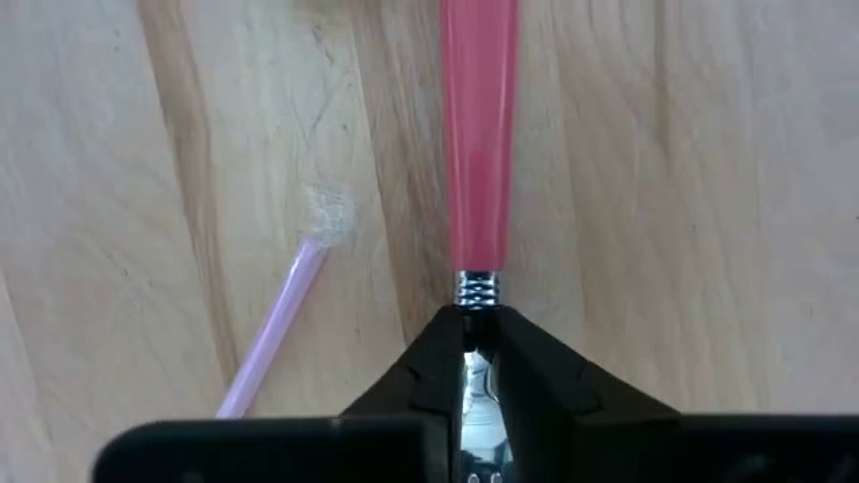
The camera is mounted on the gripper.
Determine whether the pink handle at 493,35 is within 0.08 metres of the end-effector fingertips.
Yes
